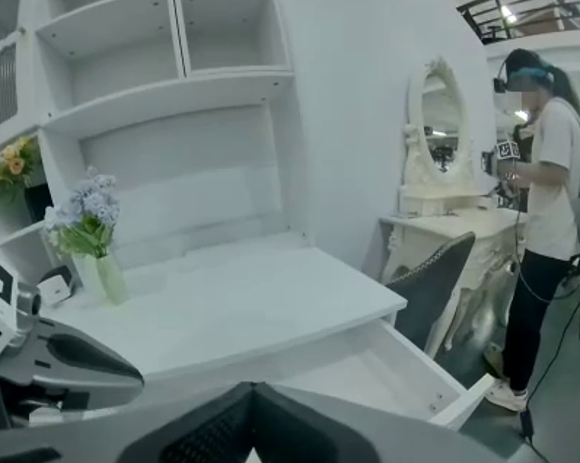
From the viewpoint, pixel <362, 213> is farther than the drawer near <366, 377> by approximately 71.1 cm.
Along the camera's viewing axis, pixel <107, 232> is 37.5 cm out.
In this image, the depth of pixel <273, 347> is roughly 29.5 cm.
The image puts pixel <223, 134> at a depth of 76.6 cm.
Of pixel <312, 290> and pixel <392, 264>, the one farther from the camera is pixel <392, 264>.
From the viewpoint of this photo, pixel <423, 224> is 91.2 cm away.
